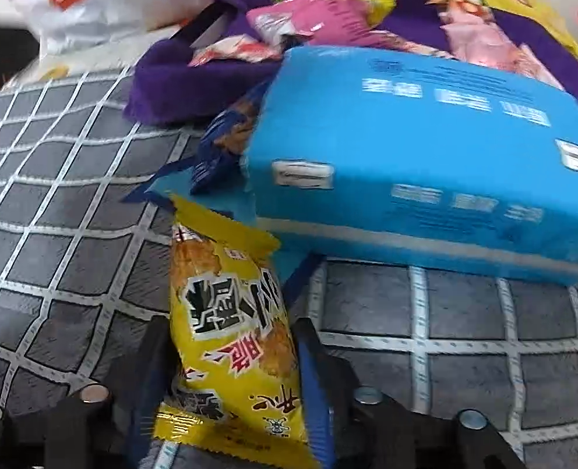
Between the blue tissue pack at 429,166 and the spot at 238,38, how much farther out is the latter?
approximately 4.1 in
Need depth of the grey checked blanket at 21,259 from the camera.
approximately 6.3 in
What is the distance between the camera and the dark blue snack packet at 231,137?
approximately 6.6 in
Which is farther from the spot the photo was taken from, the yellow snack packet at 231,334 or the spot at 490,227?
the spot at 490,227
Between the spot at 415,107 and the spot at 465,22, which is nearer the lens?
the spot at 415,107
Less than 2 in between the lens and the spot at 47,368? Reply YES or NO.
NO
